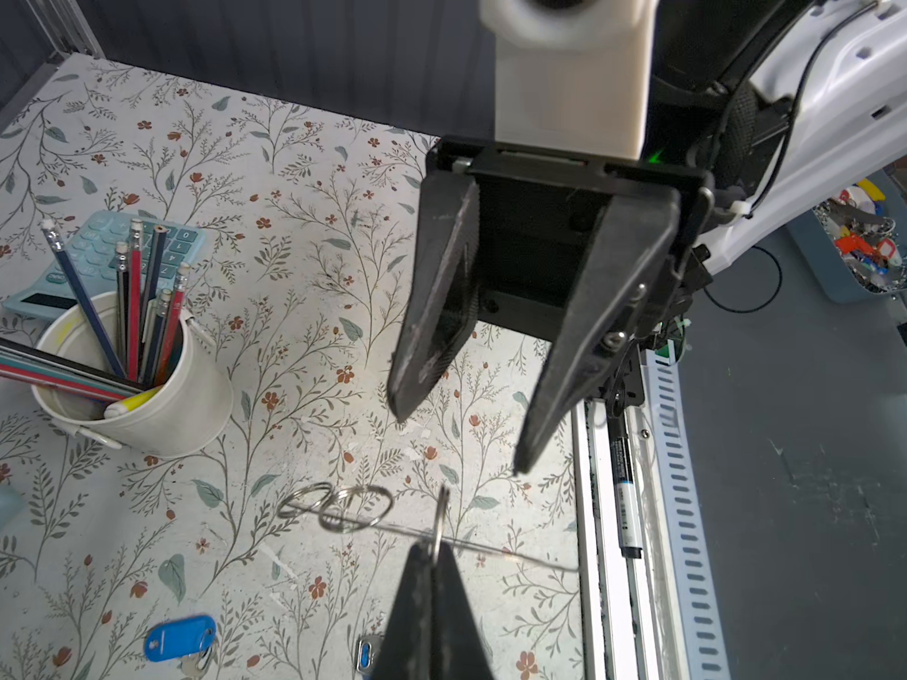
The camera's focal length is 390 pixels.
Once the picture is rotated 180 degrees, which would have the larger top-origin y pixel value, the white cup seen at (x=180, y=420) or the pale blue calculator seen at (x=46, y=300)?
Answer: The pale blue calculator.
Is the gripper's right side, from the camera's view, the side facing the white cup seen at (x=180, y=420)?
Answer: No.
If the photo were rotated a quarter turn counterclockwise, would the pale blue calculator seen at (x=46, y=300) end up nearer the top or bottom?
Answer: Bottom.
